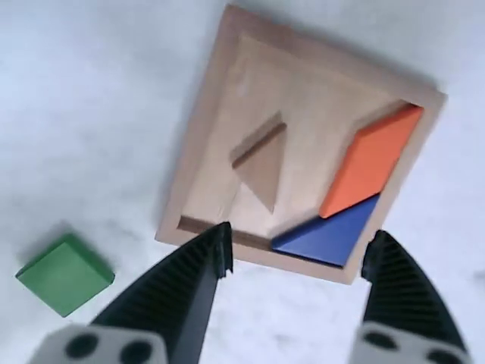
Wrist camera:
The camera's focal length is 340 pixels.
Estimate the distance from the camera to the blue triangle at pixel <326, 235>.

About 7.8 inches.

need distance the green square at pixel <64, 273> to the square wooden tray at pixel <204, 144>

About 3.9 inches.

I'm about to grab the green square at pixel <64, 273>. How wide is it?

About 1.4 inches.

